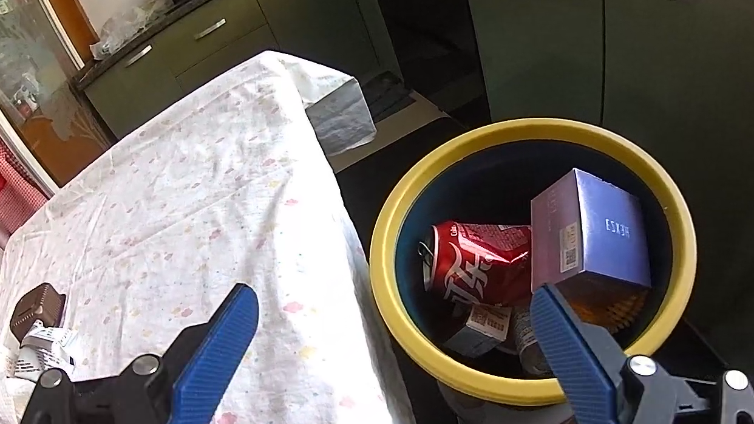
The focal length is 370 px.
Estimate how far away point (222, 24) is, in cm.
134.7
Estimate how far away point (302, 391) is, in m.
0.160
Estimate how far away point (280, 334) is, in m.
0.185
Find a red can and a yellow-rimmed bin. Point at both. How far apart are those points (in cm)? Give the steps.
Red can: at (477, 266), depth ≈ 27.0 cm
Yellow-rimmed bin: at (532, 260), depth ≈ 26.2 cm
Difference across the image ≈ 4.1 cm
Depth difference = 27.0 - 26.2 = 0.8 cm
Straight-line distance = √(difference across the image² + depth difference²) = √(4.1² + 0.8²) = 4.2 cm
